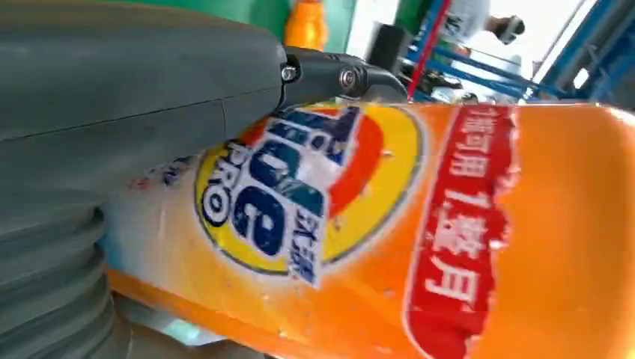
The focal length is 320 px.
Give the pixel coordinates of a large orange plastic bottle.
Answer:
(479, 247)

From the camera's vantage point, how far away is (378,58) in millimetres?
1189

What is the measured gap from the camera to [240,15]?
429 mm

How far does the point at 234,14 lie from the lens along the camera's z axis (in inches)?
16.48
